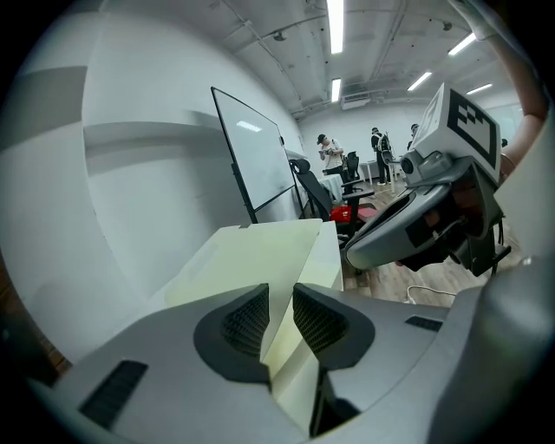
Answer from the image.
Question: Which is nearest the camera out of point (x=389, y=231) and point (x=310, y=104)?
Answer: Point (x=389, y=231)

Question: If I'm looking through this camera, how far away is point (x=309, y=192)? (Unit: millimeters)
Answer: 1052 mm

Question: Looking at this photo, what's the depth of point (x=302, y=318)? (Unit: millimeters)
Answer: 87 mm

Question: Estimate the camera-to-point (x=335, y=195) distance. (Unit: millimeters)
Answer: 2110 mm

